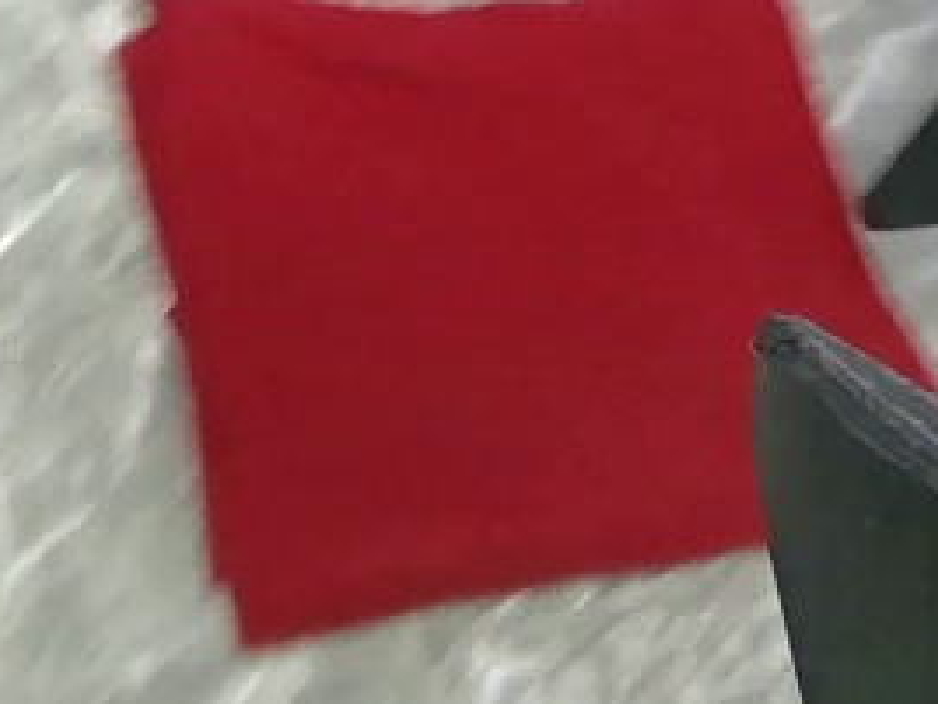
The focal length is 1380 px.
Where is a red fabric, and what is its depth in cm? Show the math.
Position in the image: (481, 246)
Opposite edges: (486, 3), (590, 571)
Size in pixels = sqrt((590 - 486)^2 + (571 - 3)^2) = 577 px
Real size: about 21.0 cm
Distance from the camera = focal length * real size / size in pixels = 1380 * 21.0 / 577 = 50.2 cm
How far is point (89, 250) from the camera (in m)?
0.431
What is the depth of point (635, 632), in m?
0.436
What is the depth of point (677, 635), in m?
0.440
